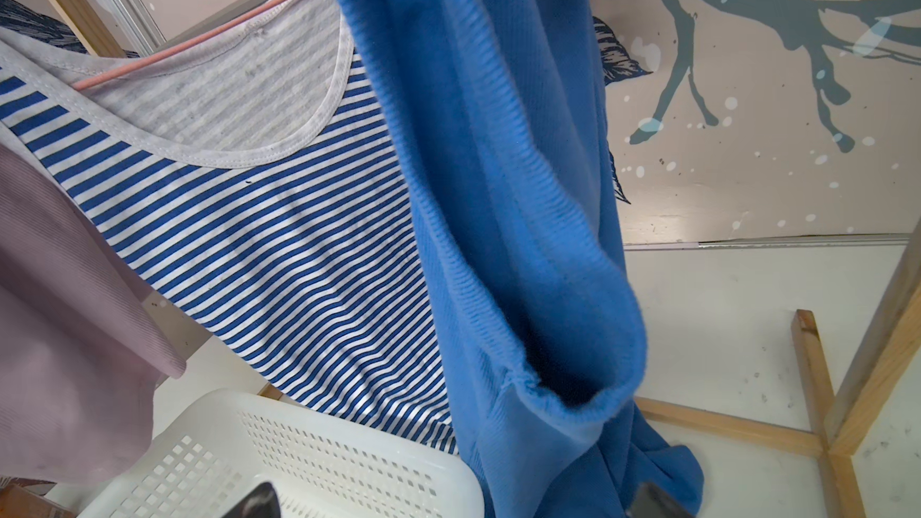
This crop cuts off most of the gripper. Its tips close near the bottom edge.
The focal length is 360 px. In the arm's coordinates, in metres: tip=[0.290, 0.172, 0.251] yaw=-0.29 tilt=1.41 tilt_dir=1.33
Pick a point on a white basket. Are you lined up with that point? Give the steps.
White basket: pixel (382, 501)
Where the gripper would land if it went straight down: below the image
Error right in the image ~ -0.120 m
Error up in the image ~ 0.108 m
Image right, in the arm's axes = (cos(yaw), sin(yaw)) = (cos(-0.29), sin(-0.29)) = (0.958, -0.286)
Image up, in the arm's axes = (-sin(yaw), cos(yaw)) = (0.286, 0.958)
Move = error right * image right + error up * image up = -0.120 * (0.958, -0.286) + 0.108 * (0.286, 0.958) = (-0.084, 0.138) m
Goal = tip + move = (0.290, 0.172) + (-0.084, 0.138) = (0.206, 0.310) m
Distance to move = sqrt((-0.084)**2 + 0.138**2) = 0.162 m
Lined up (within 0.02 m)? 0.162 >= 0.02, so no
